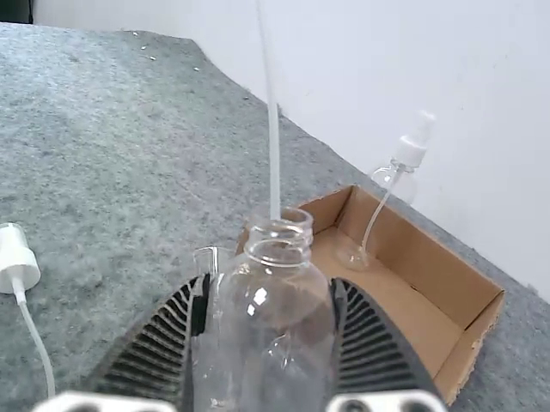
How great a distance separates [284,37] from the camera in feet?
2.147

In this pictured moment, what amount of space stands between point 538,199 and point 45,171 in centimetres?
53.7

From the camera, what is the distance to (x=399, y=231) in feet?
1.274

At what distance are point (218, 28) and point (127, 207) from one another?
517 millimetres

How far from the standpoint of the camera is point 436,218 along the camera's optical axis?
0.567m

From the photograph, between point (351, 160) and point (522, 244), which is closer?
point (522, 244)

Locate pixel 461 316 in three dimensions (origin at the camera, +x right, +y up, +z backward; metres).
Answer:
(0.167, -0.103, -0.365)

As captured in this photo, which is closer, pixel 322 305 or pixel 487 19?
pixel 322 305

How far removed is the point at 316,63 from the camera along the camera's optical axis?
627 mm

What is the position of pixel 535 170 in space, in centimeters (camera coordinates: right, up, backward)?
(30.3, 4.4, -46.6)

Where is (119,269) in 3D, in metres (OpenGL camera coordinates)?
(-0.122, -0.047, -0.290)

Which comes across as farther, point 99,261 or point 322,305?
point 99,261

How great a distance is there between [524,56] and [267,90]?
0.397m

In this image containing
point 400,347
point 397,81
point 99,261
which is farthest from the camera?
point 397,81

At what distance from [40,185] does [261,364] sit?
0.301 m

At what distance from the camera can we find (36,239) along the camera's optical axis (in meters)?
0.287

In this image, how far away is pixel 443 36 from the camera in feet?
1.629

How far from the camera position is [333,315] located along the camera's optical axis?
0.120 metres

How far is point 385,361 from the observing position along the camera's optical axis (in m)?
0.092

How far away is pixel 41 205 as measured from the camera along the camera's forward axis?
1.029 feet

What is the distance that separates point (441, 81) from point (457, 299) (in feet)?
0.972

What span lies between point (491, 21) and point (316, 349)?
0.487 metres

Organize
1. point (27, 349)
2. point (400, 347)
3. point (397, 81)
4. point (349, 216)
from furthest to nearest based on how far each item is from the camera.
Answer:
point (397, 81) > point (349, 216) > point (27, 349) > point (400, 347)
